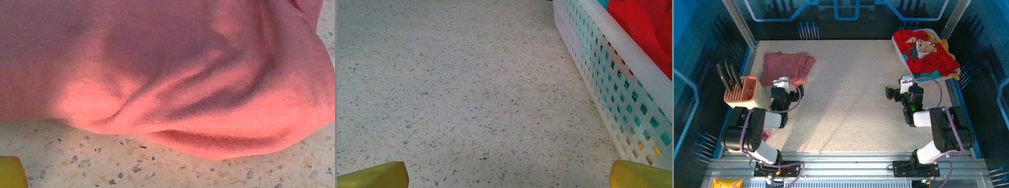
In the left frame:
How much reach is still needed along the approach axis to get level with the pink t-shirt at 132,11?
11.4 centimetres
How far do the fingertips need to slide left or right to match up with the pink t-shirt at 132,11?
3.8 centimetres to the left
